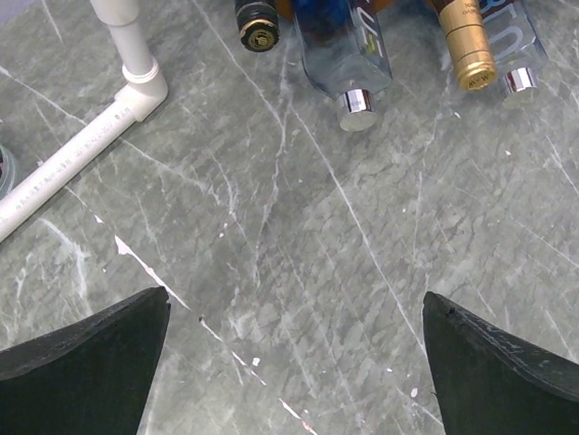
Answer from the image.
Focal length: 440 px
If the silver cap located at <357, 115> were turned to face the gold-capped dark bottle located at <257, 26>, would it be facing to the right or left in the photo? left
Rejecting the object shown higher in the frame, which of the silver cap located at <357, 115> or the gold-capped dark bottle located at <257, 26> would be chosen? the silver cap
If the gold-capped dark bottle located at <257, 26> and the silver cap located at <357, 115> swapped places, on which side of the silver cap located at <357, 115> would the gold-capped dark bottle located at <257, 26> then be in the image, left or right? right
